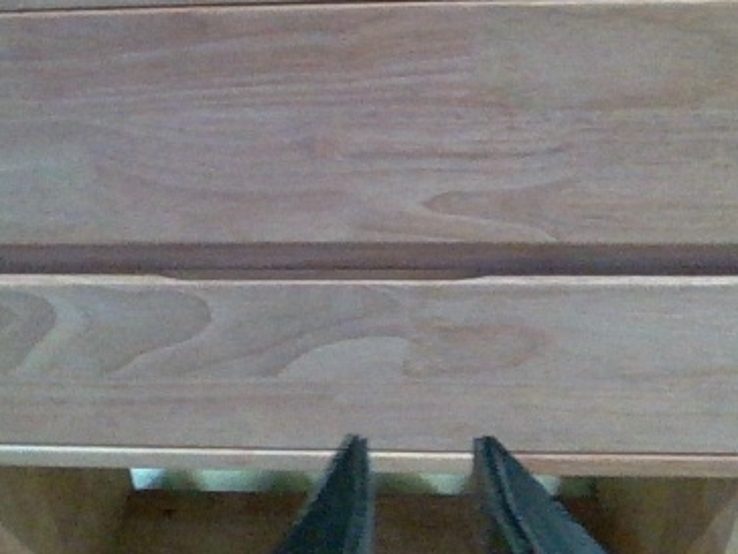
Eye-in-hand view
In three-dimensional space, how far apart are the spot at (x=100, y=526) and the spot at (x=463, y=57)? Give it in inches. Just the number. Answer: 26.7
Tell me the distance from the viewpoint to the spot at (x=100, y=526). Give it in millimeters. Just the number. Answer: 847
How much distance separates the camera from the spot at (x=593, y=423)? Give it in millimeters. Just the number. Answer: 503
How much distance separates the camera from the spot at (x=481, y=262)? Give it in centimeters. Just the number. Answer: 45.8
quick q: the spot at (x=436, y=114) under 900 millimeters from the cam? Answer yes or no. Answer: yes
